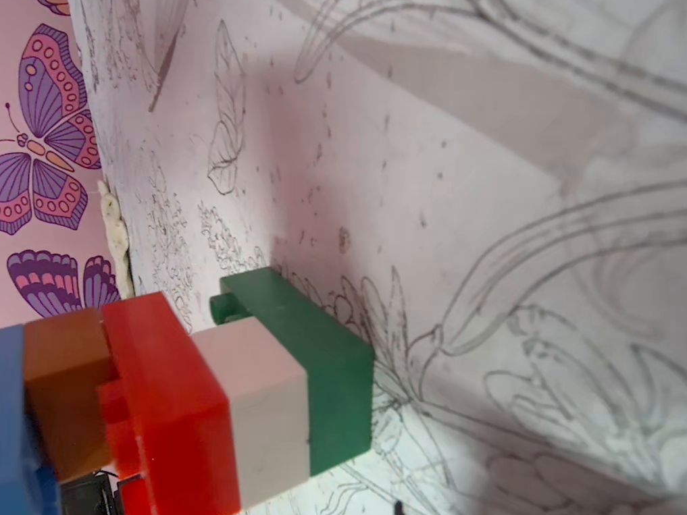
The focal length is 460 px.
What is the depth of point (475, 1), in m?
0.07
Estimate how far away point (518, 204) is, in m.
0.07
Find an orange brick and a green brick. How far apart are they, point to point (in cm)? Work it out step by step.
Orange brick: at (65, 346), depth ~ 12.0 cm
Green brick: at (335, 358), depth ~ 11.2 cm
Gap in the image plane ~ 7.1 cm
Depth gap = 12.0 - 11.2 = 0.8 cm
Straight-line distance = sqrt(gap in the image plane**2 + depth gap**2) = sqrt(7.1**2 + 0.8**2) = 7.1 cm
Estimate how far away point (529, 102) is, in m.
0.07
